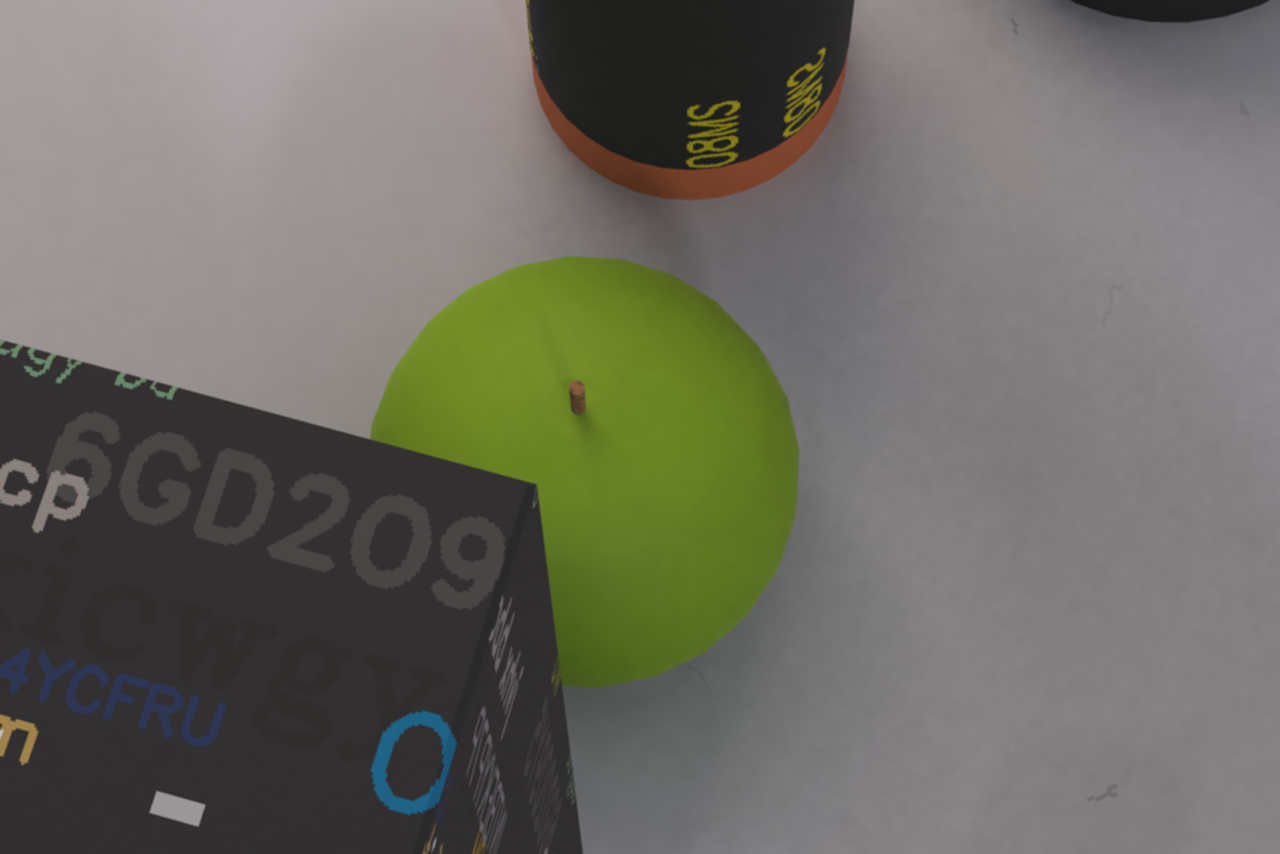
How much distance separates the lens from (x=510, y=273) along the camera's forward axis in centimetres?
57.6

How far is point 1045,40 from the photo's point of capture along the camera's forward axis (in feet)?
2.125

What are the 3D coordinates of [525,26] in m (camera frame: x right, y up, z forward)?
(-0.022, 0.079, 0.650)

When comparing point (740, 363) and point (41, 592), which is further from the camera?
point (740, 363)

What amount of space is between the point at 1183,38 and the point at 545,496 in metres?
0.181

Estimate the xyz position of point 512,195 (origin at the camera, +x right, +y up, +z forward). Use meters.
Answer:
(-0.025, 0.045, 0.638)

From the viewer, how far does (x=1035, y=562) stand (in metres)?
0.614

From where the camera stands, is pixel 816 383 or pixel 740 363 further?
pixel 816 383

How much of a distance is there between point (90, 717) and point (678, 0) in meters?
0.280

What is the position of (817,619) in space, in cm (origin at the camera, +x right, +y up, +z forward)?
(3.3, -3.6, 61.1)

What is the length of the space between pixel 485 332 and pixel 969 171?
124 mm

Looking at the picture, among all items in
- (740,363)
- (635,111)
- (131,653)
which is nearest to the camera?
(131,653)

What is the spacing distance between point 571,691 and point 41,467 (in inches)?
12.06

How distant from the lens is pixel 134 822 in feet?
0.971

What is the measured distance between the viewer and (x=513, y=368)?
0.554 m

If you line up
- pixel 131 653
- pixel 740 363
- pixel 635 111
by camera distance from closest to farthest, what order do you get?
pixel 131 653
pixel 740 363
pixel 635 111

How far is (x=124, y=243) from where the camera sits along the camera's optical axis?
636 millimetres

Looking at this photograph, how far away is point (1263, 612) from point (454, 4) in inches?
7.72

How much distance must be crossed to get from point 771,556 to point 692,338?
1.61 inches

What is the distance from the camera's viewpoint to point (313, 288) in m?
0.632

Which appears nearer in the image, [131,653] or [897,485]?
[131,653]

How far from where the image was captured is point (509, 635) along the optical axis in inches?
12.46

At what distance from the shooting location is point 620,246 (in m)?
0.635
